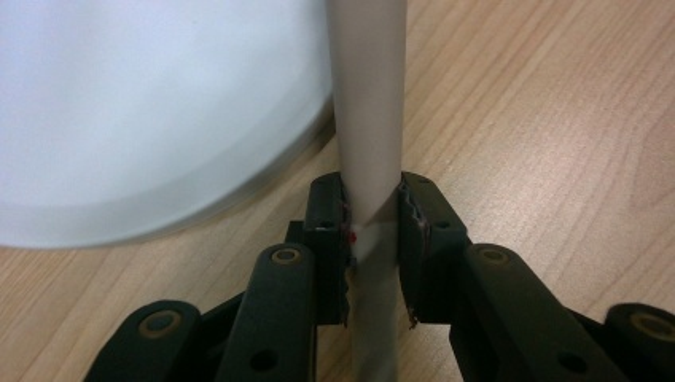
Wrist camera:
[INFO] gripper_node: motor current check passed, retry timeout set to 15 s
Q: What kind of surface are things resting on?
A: They are on a light brown surface with a wood grain.
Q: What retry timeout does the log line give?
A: 15 s
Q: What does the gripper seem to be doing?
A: It seems to be holding or closing around a pale rod-like object.
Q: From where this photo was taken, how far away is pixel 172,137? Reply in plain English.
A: About 112 mm from the camera.
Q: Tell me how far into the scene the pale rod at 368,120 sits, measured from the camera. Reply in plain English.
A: About 78 mm from the camera.
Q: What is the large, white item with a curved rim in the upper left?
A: It looks like a plate or shallow dish.
